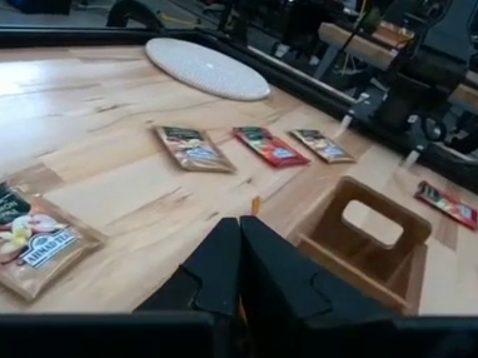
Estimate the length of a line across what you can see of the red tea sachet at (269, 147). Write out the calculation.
Real size ≈ 7.4 cm
Edges: (242, 128), (294, 165)
Size in the image = √((294 - 242)² + (165 - 128)²) = 64 px
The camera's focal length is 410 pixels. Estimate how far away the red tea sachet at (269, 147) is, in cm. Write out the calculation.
Distance = focal length · real size / size in the image = 410 · 7.4 / 64 = 47.4 cm
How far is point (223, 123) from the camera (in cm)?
47.1
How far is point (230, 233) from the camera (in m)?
0.094
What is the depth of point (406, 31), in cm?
219.1
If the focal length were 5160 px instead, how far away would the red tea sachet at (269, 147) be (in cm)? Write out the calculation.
Distance = focal length · real size / size in the image = 5160 · 7.4 / 64 = 596.6 cm
